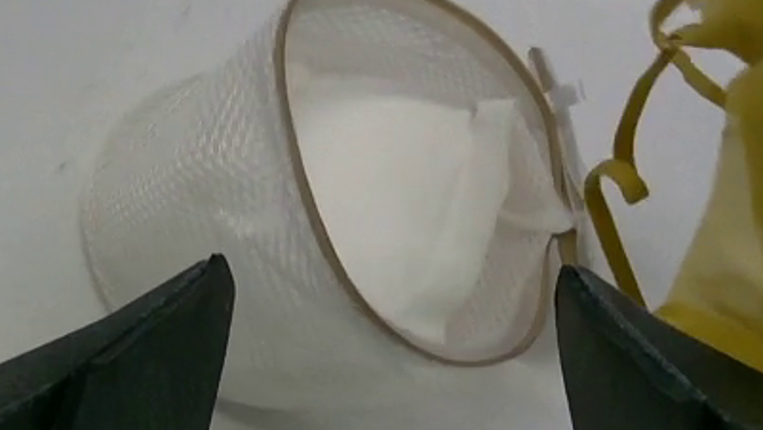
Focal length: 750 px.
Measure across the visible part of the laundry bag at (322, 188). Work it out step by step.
Physical size ~ 12.9 cm
Opposite edges: (230, 59), (451, 366)
Apparent size = sqrt((451 - 230)**2 + (366 - 59)**2) = 378 px
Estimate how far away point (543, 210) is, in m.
0.334
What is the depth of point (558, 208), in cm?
33.8
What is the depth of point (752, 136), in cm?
14.1
